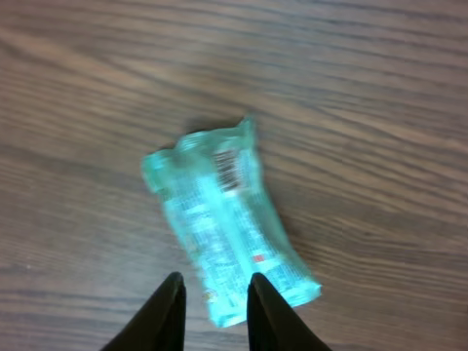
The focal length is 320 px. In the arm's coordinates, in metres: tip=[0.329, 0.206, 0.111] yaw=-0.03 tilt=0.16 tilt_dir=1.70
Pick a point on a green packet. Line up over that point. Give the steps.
Green packet: pixel (203, 175)
Going straight down, the gripper lands at: (219, 192)
Gap right in the picture ~ -0.009 m
Gap up in the picture ~ 0.010 m
Picture right, in the arm's axes = (cos(yaw), sin(yaw)) = (cos(-0.03), sin(-0.03)) = (1.000, -0.030)
Picture up, in the arm's axes = (-sin(yaw), cos(yaw)) = (0.030, 1.000)
Move = gap right * picture right + gap up * picture up = -0.009 * (1.000, -0.030) + 0.010 * (0.030, 1.000) = (-0.009, 0.010) m
Goal = tip + move = (0.329, 0.206) + (-0.009, 0.010) = (0.320, 0.216) m
Distance to move = sqrt((-0.009)**2 + 0.010**2) = 0.013 m
Lined up already (within 0.02 m)? 0.013 < 0.02, so yes
